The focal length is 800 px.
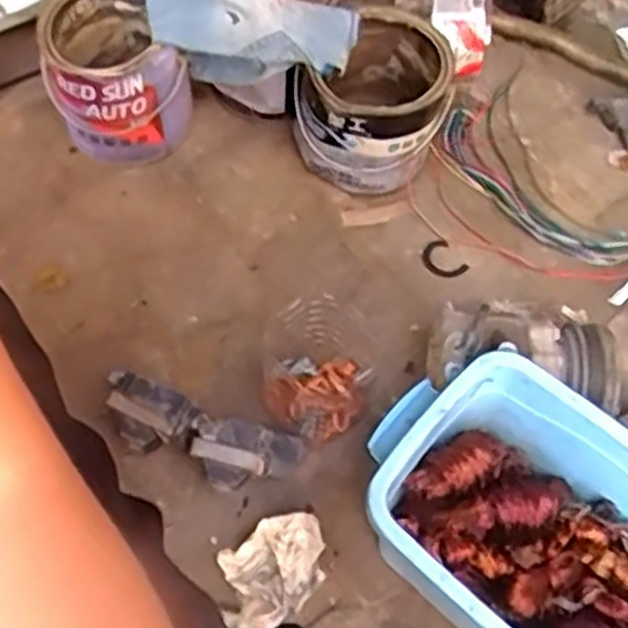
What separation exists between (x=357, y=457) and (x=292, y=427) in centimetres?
8.0

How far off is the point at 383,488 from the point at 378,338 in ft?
0.884

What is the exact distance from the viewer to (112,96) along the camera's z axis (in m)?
0.856

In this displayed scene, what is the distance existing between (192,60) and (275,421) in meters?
0.442

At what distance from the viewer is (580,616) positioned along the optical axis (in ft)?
2.202

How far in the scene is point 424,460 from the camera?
68.9 cm

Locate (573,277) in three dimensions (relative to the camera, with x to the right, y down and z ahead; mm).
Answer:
(298, -42, 932)

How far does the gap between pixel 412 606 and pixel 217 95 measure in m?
0.648

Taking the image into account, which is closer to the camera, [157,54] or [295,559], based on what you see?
[295,559]

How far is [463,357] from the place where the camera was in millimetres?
732

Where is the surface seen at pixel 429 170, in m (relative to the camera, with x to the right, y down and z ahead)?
(0.142, -0.177, 0.982)

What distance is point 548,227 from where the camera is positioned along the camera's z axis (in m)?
0.967

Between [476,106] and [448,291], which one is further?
[476,106]

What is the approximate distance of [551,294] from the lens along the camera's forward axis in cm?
91.1

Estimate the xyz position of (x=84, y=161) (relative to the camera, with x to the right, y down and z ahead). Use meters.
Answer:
(-0.289, -0.192, 0.986)

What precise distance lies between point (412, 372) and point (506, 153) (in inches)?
13.38

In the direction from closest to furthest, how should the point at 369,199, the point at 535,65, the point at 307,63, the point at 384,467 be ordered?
the point at 384,467, the point at 307,63, the point at 369,199, the point at 535,65

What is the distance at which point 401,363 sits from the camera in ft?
2.851

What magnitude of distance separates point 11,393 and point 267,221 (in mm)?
691

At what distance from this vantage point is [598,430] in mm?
673

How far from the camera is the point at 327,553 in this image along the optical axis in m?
0.775

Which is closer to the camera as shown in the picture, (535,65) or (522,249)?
(522,249)

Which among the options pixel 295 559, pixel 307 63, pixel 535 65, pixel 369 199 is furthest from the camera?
pixel 535 65
